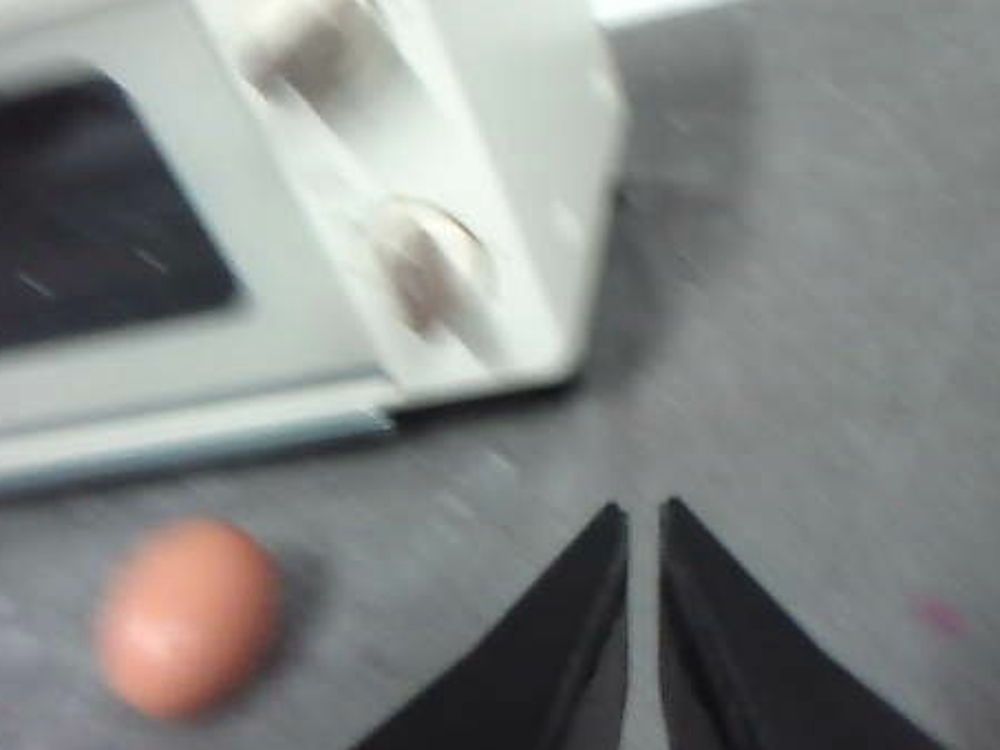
What's the egg's width?
a: 1.3 cm b: 5.0 cm c: 2.6 cm
Answer: b: 5.0 cm
Give the depth of the egg relative to the camera.
a: 40.5 cm b: 27.6 cm
Answer: b: 27.6 cm
